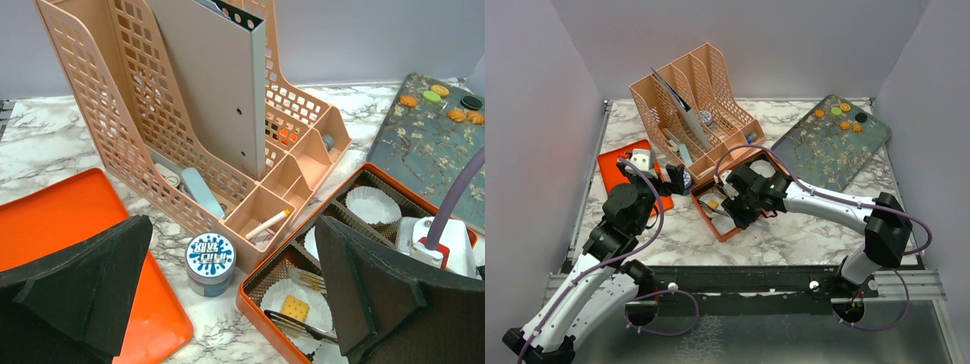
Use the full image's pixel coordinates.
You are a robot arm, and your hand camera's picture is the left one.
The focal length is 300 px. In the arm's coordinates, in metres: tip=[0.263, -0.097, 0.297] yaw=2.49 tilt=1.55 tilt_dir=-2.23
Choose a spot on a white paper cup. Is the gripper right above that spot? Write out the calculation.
White paper cup: at (273, 298)
Going straight down, the gripper lands at: (216, 343)
Error right in the picture ≈ 0.074 m
Error up in the picture ≈ 0.055 m
Picture right, in the arm's axes = (cos(yaw), sin(yaw)) = (cos(2.49), sin(2.49)) = (-0.795, 0.606)
Picture up, in the arm's axes = (-sin(yaw), cos(yaw)) = (-0.606, -0.795)
Move = error right · picture right + error up · picture up = 0.074 · (-0.795, 0.606) + 0.055 · (-0.606, -0.795) = (-0.092, 0.001) m
Goal = tip + move = (0.263, -0.097) + (-0.092, 0.001) = (0.171, -0.096) m
Length of the move = √((-0.092)² + 0.001²) = 0.092 m
Lined up (within 0.02 m)? 0.092 ≥ 0.02, so no
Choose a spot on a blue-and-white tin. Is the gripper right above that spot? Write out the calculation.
Blue-and-white tin: at (211, 257)
Going straight down, the gripper lands at: (216, 343)
Error right in the picture ≈ -0.012 m
Error up in the picture ≈ 0.082 m
Picture right, in the arm's axes = (cos(yaw), sin(yaw)) = (cos(2.49), sin(2.49)) = (-0.795, 0.606)
Picture up, in the arm's axes = (-sin(yaw), cos(yaw)) = (-0.606, -0.795)
Move = error right · picture right + error up · picture up = -0.012 · (-0.795, 0.606) + 0.082 · (-0.606, -0.795) = (-0.040, -0.072) m
Goal = tip + move = (0.263, -0.097) + (-0.040, -0.072) = (0.223, -0.169) m
Length of the move = √((-0.040)² + (-0.072)²) = 0.082 m
Lined up (within 0.02 m)? 0.082 ≥ 0.02, so no
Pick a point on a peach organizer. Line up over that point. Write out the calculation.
Peach organizer: at (152, 113)
Going straight down, the gripper lands at: (216, 343)
Error right in the picture ≈ -0.121 m
Error up in the picture ≈ 0.302 m
Picture right, in the arm's axes = (cos(yaw), sin(yaw)) = (cos(2.49), sin(2.49)) = (-0.795, 0.606)
Picture up, in the arm's axes = (-sin(yaw), cos(yaw)) = (-0.606, -0.795)
Move = error right · picture right + error up · picture up = -0.121 · (-0.795, 0.606) + 0.302 · (-0.606, -0.795) = (-0.087, -0.313) m
Goal = tip + move = (0.263, -0.097) + (-0.087, -0.313) = (0.176, -0.410) m
Length of the move = √((-0.087)² + (-0.313)²) = 0.325 m
Lined up before moving (within 0.02 m)? 0.325 ≥ 0.02, so no
